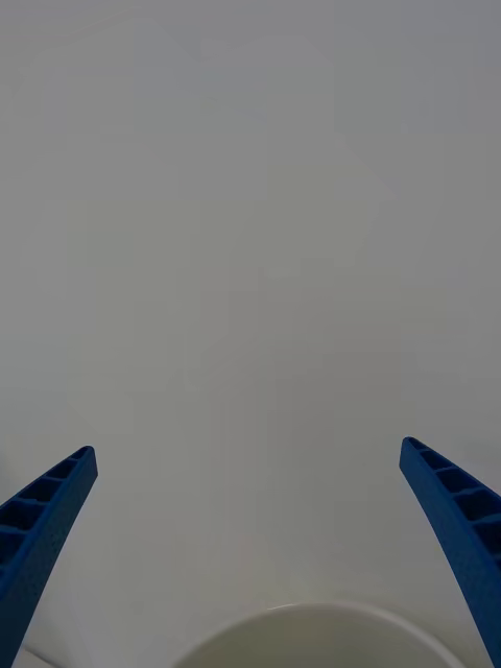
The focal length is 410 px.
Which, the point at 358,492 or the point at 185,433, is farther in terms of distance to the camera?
the point at 185,433

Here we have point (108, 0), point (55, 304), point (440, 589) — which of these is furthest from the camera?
point (55, 304)

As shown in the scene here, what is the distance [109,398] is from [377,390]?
0.231 m

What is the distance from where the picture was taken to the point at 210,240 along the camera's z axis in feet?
0.935

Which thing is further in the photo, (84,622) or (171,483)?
(84,622)

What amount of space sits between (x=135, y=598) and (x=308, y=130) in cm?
43.7

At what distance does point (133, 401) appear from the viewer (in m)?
0.340

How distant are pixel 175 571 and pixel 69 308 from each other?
25.0 centimetres

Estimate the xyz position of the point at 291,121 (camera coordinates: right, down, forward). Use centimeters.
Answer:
(2.6, -12.8, 24.4)

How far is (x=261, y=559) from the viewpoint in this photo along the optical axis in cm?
29.3

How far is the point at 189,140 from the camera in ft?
0.949

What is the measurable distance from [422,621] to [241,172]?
29.6cm

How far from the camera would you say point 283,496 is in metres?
0.269

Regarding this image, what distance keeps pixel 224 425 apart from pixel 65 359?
7.11 inches

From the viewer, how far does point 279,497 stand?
0.891 ft

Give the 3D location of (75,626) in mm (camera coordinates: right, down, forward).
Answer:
(-205, 345, 478)

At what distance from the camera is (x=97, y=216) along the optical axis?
344mm

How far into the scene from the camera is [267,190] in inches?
10.16

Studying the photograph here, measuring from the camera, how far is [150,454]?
336 millimetres

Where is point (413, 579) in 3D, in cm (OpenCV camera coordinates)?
(9.5, 14.1, 23.2)

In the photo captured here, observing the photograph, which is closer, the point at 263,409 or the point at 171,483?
the point at 263,409

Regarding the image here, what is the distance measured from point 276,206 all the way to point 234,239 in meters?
0.037

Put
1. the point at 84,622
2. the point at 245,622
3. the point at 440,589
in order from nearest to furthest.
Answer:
1. the point at 440,589
2. the point at 245,622
3. the point at 84,622
